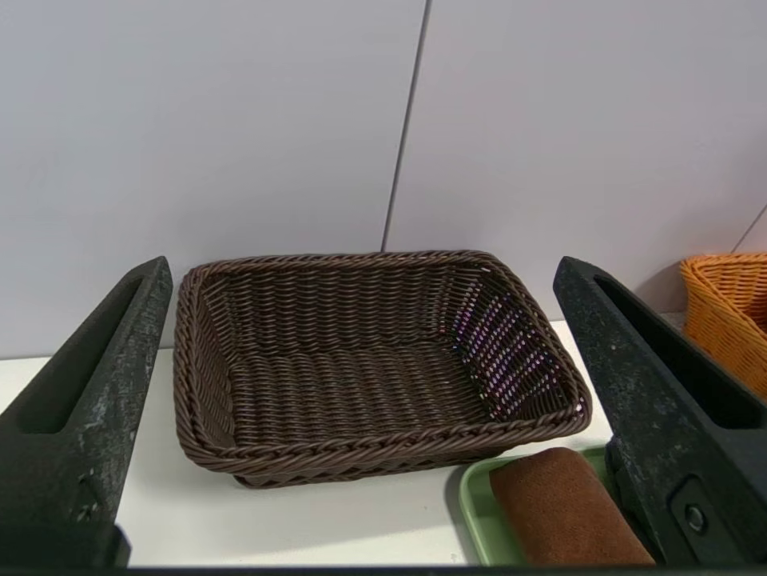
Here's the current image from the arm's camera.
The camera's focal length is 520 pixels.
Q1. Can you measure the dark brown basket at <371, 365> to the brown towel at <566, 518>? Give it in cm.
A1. 21.1

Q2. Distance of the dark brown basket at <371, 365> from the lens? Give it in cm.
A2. 50.3

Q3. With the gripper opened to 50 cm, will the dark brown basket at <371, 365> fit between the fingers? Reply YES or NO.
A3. YES

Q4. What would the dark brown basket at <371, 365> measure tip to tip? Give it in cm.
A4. 30.3

